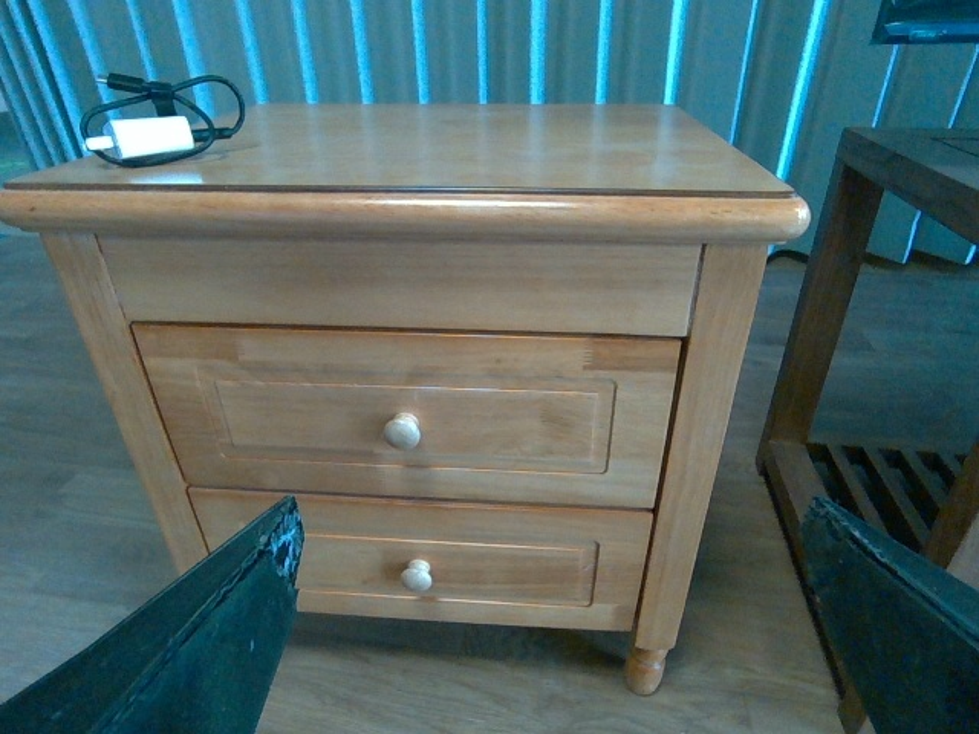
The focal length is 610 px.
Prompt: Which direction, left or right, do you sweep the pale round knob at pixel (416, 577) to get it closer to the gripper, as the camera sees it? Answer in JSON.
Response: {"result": "right"}

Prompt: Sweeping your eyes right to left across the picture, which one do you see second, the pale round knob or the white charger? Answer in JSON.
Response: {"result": "the white charger"}

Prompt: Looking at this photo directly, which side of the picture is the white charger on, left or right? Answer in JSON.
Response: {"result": "left"}

